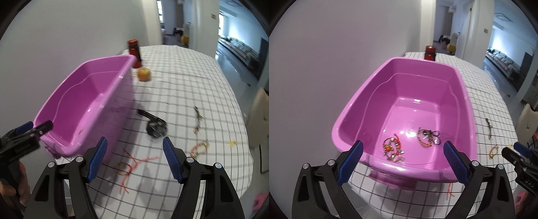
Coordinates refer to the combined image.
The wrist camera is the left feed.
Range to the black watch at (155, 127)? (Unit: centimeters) 29.5 cm
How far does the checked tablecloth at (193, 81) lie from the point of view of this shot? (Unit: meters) 0.468 m
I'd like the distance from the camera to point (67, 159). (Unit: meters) 0.316 m
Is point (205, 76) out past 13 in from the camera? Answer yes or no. yes
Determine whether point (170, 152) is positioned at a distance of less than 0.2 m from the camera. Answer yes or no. yes
